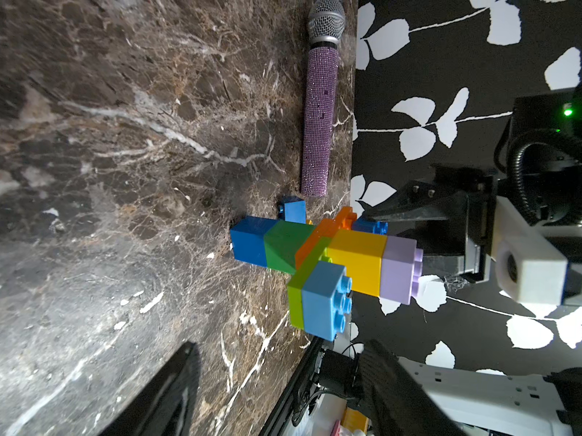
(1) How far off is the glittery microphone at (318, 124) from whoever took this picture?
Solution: 33.0 centimeters
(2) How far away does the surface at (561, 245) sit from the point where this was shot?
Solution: 15.4 centimeters
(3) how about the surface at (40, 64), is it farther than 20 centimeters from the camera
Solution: no
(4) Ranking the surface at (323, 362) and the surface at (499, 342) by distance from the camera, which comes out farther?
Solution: the surface at (499, 342)
